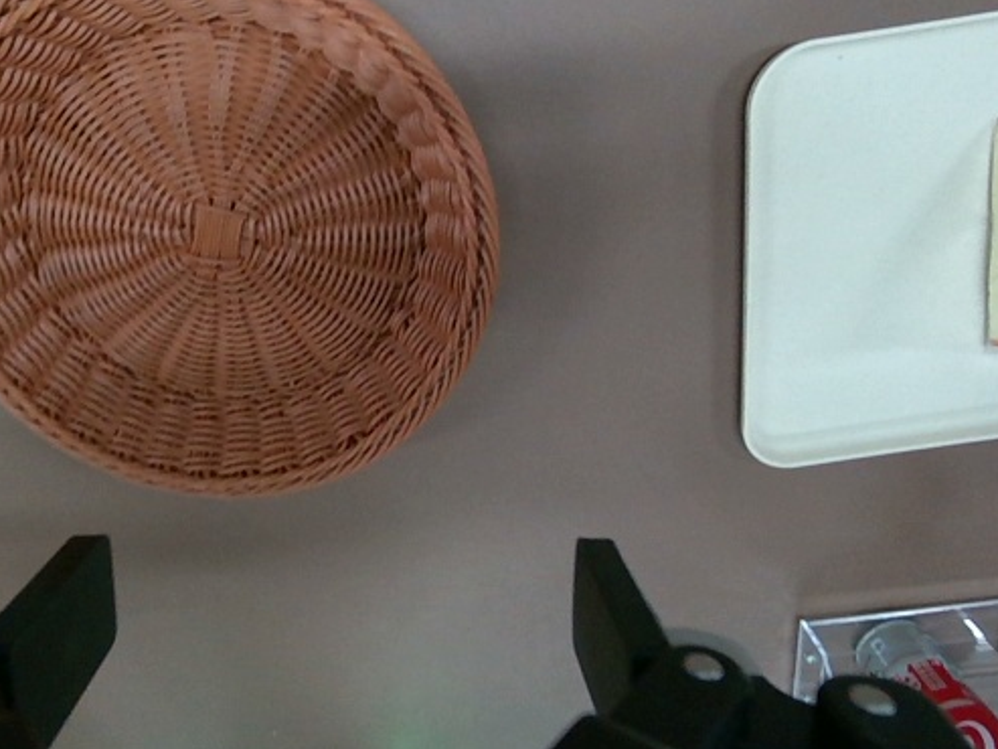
**Question:** Where do I need to move, side to side and up and down, to be pointing at the basket at (203, 207)?
A: right 98 mm / down 57 mm
B: left 98 mm / down 57 mm
C: left 98 mm / up 57 mm
D: right 98 mm / up 57 mm
**Answer:** C

**Question:** Tell me the gap between the fingertips and the tray at (869, 357).
A: 1194 mm
B: 724 mm
C: 439 mm
D: 266 mm
**Answer:** C

**Question:** What's the approach-axis offset to the basket at (203, 207) from the fingertips?
A: 113 mm
B: 278 mm
C: 438 mm
D: 177 mm
**Answer:** B

